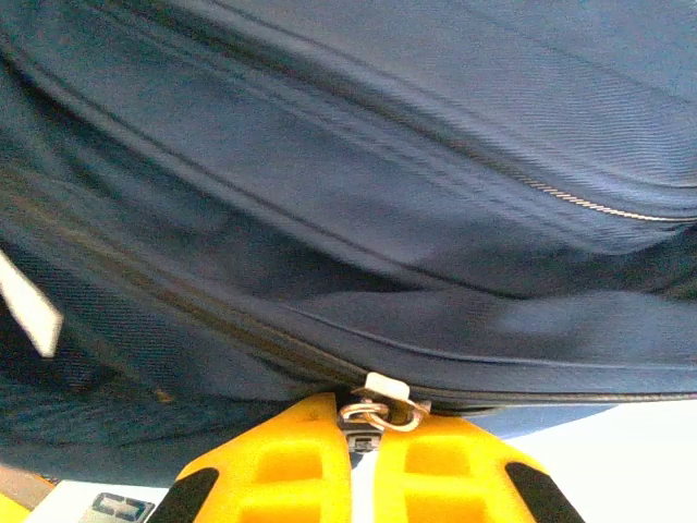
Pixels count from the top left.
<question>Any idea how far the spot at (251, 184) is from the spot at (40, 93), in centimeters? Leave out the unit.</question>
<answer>5.3</answer>
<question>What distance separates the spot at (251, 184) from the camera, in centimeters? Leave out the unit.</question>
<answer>9.2</answer>
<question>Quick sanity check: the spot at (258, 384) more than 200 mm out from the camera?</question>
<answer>No</answer>
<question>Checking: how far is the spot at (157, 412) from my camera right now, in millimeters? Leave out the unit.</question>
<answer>99</answer>
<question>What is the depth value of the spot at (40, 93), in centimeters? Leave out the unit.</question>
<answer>9.5</answer>
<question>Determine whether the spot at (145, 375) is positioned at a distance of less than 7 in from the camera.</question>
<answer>Yes</answer>
